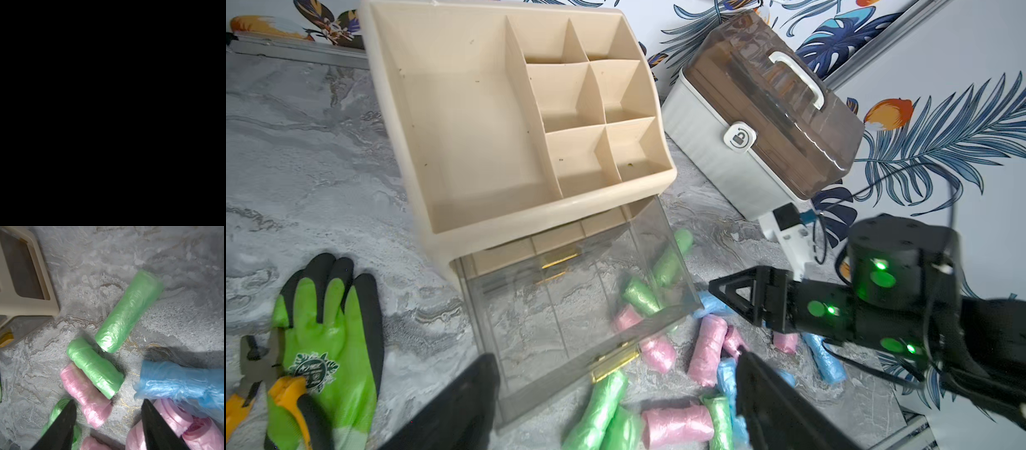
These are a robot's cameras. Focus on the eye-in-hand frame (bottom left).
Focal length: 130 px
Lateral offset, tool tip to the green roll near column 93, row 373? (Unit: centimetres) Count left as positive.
+2.6
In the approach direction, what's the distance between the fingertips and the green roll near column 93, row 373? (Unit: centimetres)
8.1
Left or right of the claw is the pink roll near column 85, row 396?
left
